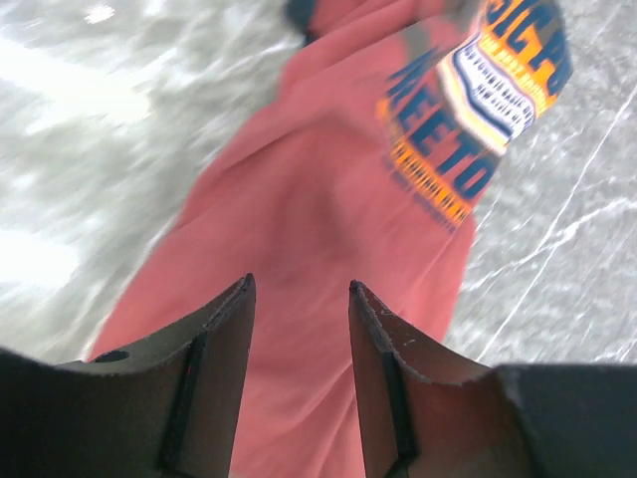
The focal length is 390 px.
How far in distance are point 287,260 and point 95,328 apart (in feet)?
0.387

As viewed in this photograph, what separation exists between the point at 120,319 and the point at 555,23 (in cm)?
31.3

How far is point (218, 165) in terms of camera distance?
0.206 meters

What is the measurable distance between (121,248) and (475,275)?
273mm

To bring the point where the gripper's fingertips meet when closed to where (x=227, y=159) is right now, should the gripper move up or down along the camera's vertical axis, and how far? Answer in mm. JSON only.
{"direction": "up", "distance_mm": 61}

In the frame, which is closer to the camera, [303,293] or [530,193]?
[303,293]

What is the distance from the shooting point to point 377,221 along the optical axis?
24.1 centimetres

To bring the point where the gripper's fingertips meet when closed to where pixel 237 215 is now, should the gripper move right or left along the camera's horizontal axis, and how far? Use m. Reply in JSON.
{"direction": "left", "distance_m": 0.038}

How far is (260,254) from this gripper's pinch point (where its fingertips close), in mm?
80

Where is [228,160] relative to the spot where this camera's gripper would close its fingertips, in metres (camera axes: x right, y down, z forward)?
(-0.041, -0.060, 0.056)

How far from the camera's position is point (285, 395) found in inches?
10.41

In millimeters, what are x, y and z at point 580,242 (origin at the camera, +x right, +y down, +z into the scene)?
(261, 1, 381)

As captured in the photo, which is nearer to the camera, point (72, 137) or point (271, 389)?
point (72, 137)

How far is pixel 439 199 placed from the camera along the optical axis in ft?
0.811

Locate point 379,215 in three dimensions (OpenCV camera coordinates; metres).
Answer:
(0.039, -0.016, 0.241)

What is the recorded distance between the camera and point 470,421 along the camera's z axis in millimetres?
41

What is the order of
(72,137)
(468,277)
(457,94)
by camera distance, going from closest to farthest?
(72,137) → (457,94) → (468,277)

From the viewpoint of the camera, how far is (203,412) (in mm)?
85

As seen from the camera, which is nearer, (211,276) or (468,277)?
(211,276)

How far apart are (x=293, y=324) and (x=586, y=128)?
0.319m

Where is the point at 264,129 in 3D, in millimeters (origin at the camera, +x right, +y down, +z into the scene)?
(-27, -58, 202)

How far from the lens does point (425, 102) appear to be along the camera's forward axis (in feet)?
0.755

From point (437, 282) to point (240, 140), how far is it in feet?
0.574

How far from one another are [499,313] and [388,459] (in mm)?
324

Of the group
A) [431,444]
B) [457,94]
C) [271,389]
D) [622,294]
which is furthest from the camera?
[622,294]

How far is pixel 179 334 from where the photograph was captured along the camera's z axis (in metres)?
0.089

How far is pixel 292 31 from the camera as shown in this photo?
228mm
